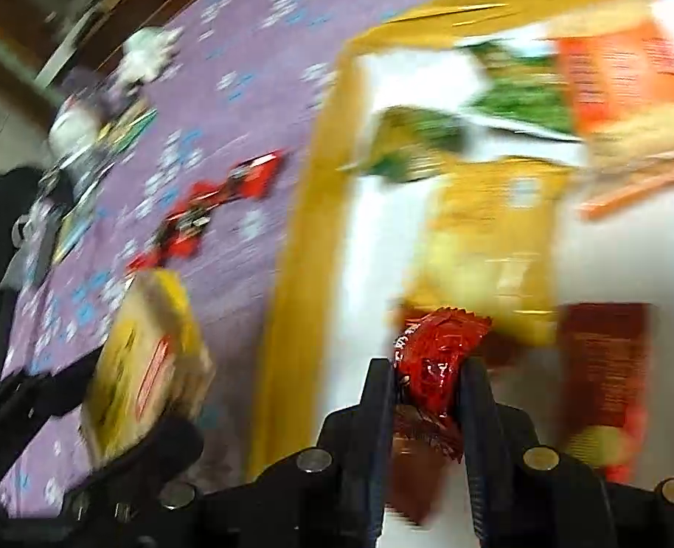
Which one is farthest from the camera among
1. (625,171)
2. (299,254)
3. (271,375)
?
(299,254)

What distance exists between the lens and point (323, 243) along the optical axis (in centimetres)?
22.5

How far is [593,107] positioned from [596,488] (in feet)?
0.515

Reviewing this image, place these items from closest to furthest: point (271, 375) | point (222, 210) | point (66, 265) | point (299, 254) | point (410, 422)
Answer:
1. point (410, 422)
2. point (271, 375)
3. point (299, 254)
4. point (222, 210)
5. point (66, 265)

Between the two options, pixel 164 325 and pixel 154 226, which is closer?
pixel 164 325

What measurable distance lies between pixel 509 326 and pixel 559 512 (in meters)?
0.099

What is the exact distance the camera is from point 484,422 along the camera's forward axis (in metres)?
0.089

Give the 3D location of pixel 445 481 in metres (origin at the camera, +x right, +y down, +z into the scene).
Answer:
(0.039, 0.080, 0.158)

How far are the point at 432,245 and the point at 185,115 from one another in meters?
0.397

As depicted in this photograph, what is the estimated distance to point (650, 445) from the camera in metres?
0.116

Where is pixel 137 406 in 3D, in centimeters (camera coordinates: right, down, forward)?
(-7.1, 4.6, 14.3)

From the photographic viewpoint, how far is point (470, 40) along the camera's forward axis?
0.235 meters

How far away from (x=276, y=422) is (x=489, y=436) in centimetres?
11.8

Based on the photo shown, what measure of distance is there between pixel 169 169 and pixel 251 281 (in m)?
0.213

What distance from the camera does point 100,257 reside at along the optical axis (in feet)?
1.472

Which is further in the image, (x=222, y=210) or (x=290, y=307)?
(x=222, y=210)

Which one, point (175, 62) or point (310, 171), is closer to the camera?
point (310, 171)

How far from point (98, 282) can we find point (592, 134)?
17.48 inches

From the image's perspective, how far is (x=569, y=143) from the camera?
178 millimetres

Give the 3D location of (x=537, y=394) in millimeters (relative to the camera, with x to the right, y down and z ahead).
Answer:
(71, 45, 149)

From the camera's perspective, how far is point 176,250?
1.124 feet

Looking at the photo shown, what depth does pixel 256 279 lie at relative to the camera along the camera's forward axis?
11.05 inches

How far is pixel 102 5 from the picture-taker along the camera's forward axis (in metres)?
1.237
